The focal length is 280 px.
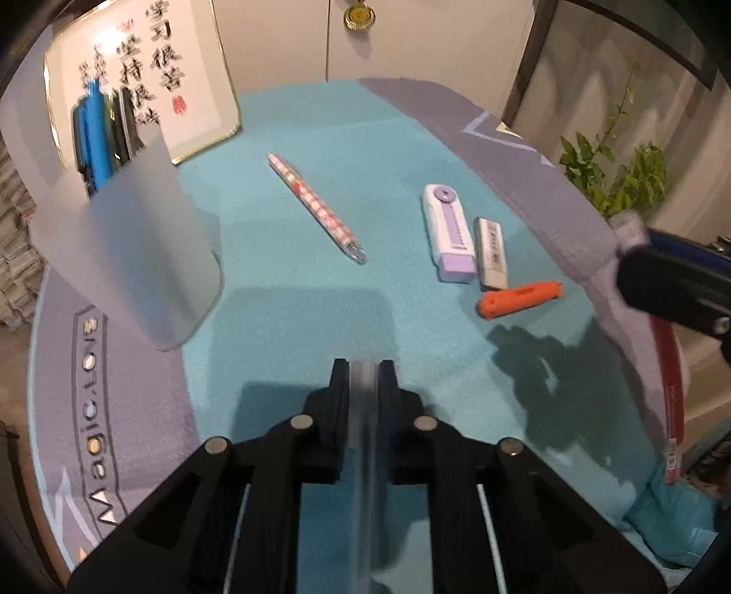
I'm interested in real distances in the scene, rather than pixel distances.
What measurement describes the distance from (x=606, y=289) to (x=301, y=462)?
24.3 cm

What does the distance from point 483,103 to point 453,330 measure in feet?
2.60

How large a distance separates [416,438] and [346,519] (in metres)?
0.06

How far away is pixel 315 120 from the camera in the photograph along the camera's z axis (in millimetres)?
251

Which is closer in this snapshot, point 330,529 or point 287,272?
point 330,529

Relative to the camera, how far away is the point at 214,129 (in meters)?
0.21

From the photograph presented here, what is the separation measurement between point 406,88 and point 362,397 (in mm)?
427

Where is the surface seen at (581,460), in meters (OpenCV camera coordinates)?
(0.122, 0.092, 0.104)

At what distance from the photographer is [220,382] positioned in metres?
0.12

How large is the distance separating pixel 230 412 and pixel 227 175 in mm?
184

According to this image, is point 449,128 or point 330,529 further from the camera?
point 449,128

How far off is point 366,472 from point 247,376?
7.0 cm

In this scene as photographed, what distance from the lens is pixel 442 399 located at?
0.12 meters

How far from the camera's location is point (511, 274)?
0.543 feet

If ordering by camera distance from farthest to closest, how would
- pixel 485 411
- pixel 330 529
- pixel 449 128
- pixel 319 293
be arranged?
pixel 449 128, pixel 319 293, pixel 485 411, pixel 330 529

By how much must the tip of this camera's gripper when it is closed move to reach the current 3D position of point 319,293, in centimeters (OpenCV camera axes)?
(-2.5, -3.8, 1.7)

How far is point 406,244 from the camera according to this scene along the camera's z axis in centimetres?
17.0

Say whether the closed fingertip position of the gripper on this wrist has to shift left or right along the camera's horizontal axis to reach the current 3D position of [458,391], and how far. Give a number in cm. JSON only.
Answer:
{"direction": "right", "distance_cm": 4.4}

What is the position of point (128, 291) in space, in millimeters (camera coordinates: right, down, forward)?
(-96, -3, 82)

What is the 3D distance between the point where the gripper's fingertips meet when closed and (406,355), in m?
0.02

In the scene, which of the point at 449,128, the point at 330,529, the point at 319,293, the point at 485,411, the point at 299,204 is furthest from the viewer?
the point at 449,128

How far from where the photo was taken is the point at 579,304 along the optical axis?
0.517 ft

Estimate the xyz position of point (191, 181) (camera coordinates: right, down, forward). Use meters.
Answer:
(-0.152, -0.101, 0.192)

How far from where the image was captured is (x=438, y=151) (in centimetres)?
23.6

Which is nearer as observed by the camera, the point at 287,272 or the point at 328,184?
the point at 287,272

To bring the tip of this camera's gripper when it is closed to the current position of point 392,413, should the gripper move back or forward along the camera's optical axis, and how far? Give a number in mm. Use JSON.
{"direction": "back", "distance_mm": 47}

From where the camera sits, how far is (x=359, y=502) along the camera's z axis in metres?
0.10
